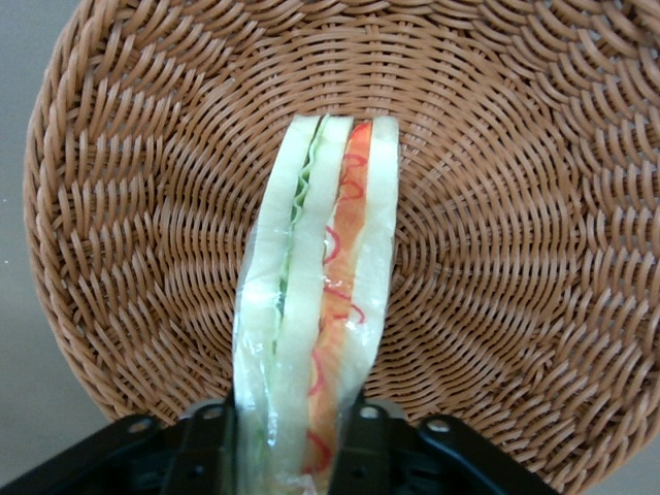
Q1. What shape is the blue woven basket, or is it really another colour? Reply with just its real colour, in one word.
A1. Brown

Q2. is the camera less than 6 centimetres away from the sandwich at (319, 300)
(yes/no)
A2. no

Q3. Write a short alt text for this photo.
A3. A black gripper at a plastic-wrapped sandwich above a round brown woven basket.

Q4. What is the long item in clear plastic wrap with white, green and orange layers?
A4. It is a wrapped sandwich.

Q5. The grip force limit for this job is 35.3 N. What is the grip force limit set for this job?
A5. The grip force limit is 35.3 N.

